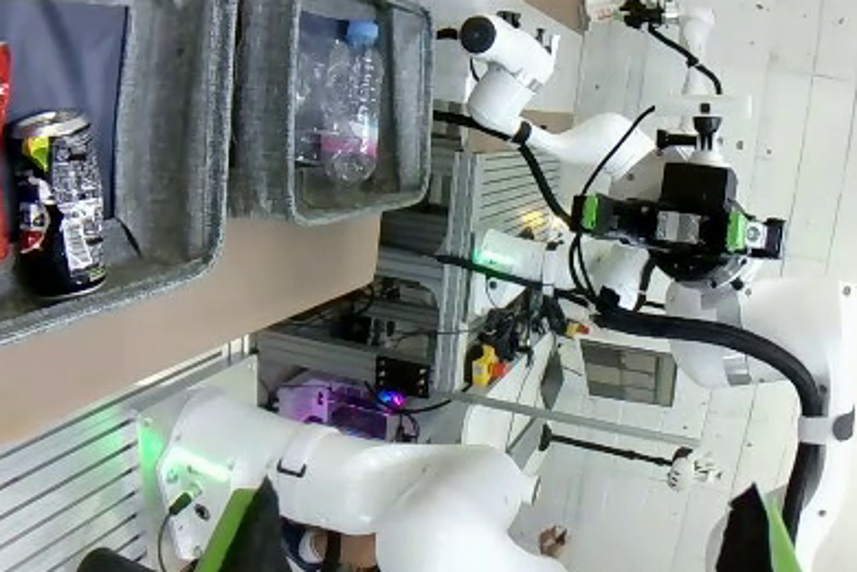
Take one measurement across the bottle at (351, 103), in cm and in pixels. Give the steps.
True size ≈ 18.1 cm
Edge pixels: (345, 184), (359, 19)
Size in the image = √((359 − 345)² + (184 − 19)²) = 166 px
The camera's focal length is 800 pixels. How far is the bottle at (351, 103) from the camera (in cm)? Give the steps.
Depth = focal length × true size / size in the image = 800 × 18.1 / 166 = 87.2 cm
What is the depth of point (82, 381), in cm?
54.7
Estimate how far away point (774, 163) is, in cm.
332.8
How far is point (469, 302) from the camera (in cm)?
195.1
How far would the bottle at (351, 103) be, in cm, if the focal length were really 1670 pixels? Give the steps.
Depth = focal length × true size / size in the image = 1670 × 18.1 / 166 = 182.1 cm
